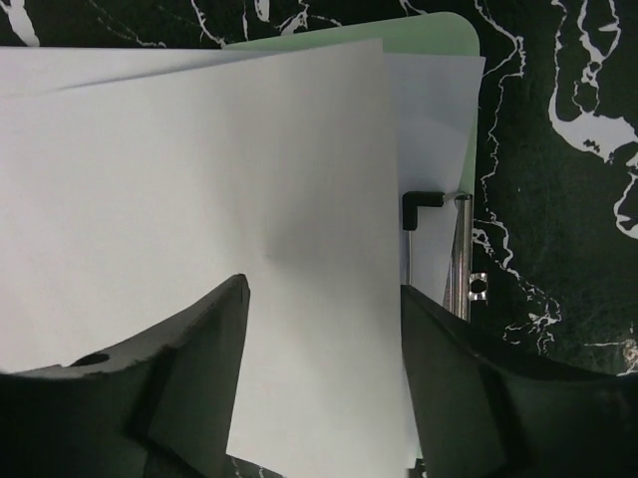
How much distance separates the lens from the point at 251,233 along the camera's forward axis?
0.18 m

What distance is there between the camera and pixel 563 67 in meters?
0.14

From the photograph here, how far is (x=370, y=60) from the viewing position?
0.474 feet

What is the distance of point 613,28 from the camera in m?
0.13

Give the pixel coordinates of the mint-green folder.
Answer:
[439, 30]

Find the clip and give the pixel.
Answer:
(419,204)

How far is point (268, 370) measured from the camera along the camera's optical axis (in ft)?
0.71

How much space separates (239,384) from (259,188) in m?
0.12

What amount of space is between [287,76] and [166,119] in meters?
0.06

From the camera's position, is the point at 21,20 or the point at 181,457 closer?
the point at 181,457

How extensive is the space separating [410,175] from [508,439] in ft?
0.37

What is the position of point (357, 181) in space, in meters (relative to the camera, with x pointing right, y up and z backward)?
(0.014, 0.026, -0.163)

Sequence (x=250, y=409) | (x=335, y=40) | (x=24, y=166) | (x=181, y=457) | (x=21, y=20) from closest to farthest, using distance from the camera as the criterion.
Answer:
1. (x=181, y=457)
2. (x=335, y=40)
3. (x=21, y=20)
4. (x=24, y=166)
5. (x=250, y=409)

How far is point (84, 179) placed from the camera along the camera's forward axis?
190 millimetres

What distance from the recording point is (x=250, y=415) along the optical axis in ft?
0.77

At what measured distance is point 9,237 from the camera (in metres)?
0.22

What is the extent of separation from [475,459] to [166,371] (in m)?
0.06

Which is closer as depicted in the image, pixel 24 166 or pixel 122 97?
pixel 122 97

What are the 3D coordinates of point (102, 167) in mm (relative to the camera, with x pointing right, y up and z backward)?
(-106, 36, -186)
